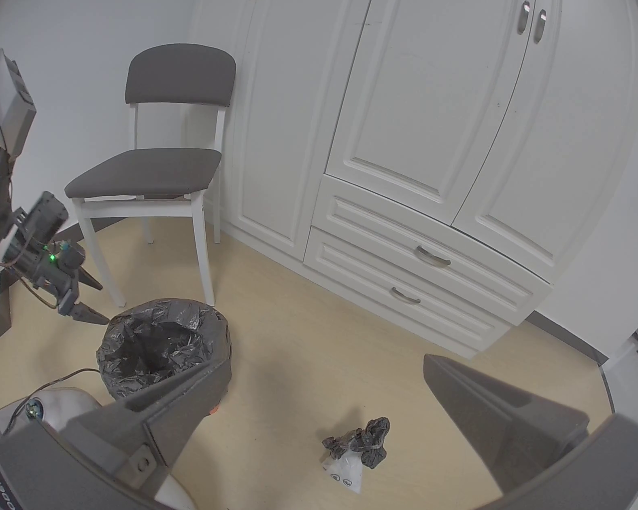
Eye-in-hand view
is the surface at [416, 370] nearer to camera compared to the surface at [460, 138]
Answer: no
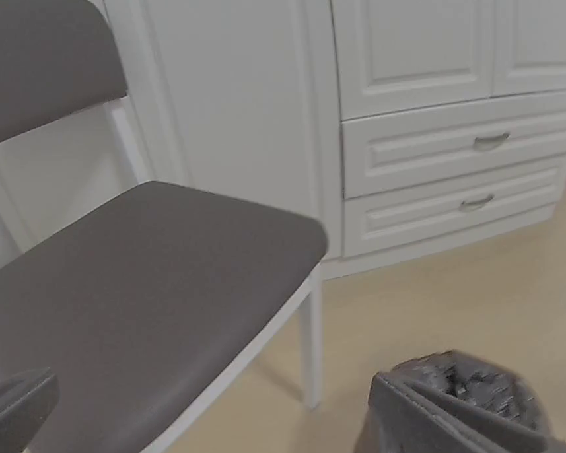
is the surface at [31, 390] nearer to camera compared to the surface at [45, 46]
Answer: yes
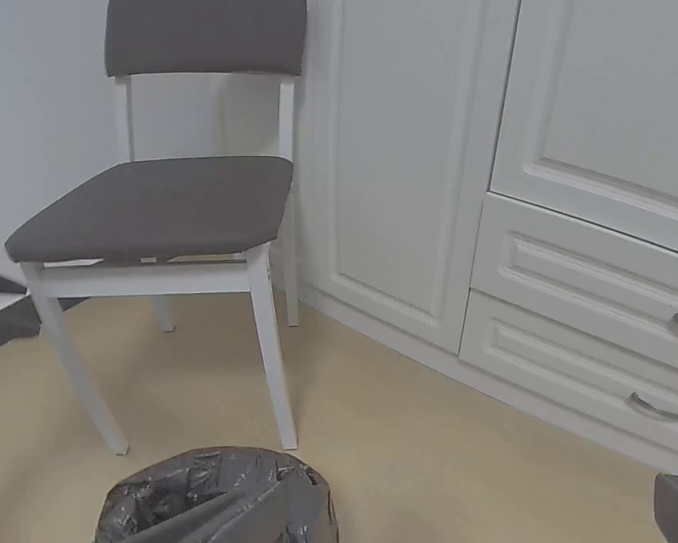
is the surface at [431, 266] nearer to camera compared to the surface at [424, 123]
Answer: no
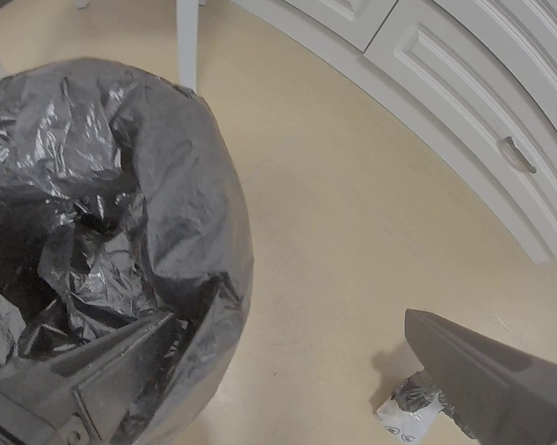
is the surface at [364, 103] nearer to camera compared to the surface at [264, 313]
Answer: no
